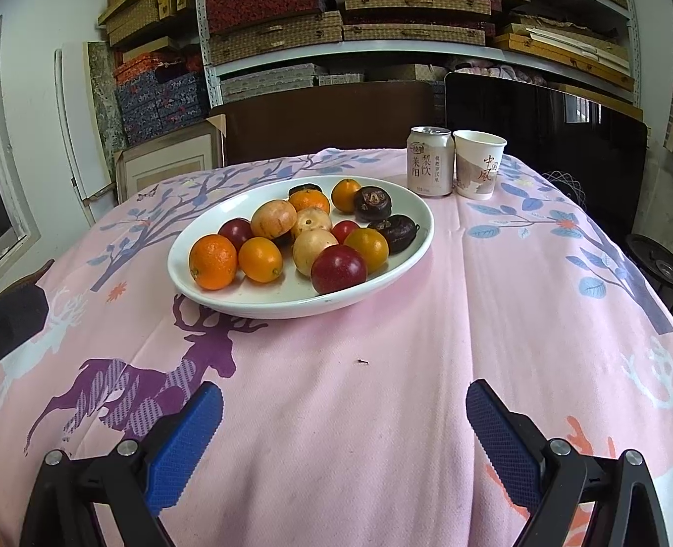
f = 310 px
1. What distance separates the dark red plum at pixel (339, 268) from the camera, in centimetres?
From the lens, the dark red plum at pixel (339, 268) is about 20.8 centimetres away.
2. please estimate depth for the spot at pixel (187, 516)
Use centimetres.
Along the camera's viewing axis, the spot at pixel (187, 516) is 11.0 centimetres out.
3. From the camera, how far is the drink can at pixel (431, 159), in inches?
Looking through the camera, the drink can at pixel (431, 159) is about 14.2 inches away.
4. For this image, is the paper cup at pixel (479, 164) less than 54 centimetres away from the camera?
Yes.
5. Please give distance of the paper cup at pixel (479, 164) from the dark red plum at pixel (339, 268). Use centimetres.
The distance from the paper cup at pixel (479, 164) to the dark red plum at pixel (339, 268) is 26.3 centimetres.
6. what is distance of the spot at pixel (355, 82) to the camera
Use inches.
From the lens, the spot at pixel (355, 82) is about 40.5 inches away.
